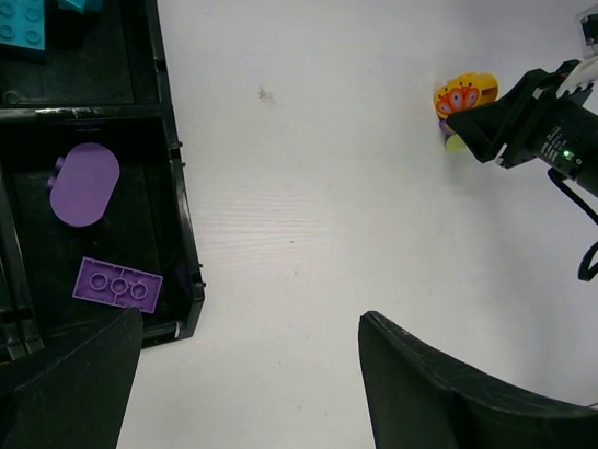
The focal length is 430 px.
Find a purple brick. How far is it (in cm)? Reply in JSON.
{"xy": [107, 284], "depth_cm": 33.6}
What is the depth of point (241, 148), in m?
0.408
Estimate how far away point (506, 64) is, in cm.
57.5
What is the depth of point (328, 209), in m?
0.453
